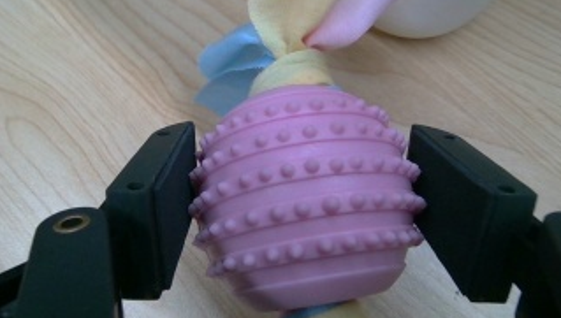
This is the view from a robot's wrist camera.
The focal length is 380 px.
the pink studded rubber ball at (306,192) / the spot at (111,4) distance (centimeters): 16.0
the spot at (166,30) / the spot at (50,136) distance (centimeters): 6.8
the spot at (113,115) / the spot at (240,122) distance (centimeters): 9.9
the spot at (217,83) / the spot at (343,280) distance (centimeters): 8.1
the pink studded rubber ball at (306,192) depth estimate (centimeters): 7.2
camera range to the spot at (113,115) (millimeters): 158
